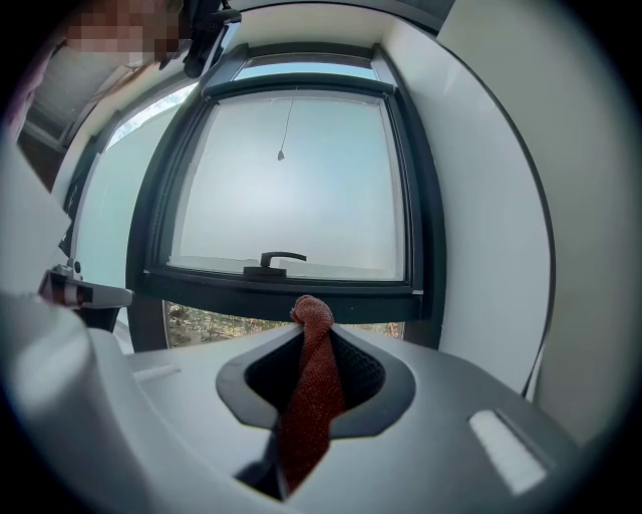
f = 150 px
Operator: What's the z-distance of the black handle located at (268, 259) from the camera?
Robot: 39.1 cm or so.
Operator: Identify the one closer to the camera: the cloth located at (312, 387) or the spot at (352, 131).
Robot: The cloth located at (312, 387) is closer.
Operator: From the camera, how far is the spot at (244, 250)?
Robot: Depth: 42.4 cm.
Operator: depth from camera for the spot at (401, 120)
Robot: I'd estimate 40.0 cm.
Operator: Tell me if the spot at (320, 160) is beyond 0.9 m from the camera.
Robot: No.
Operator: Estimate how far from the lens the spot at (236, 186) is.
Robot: I'd estimate 44.2 cm.
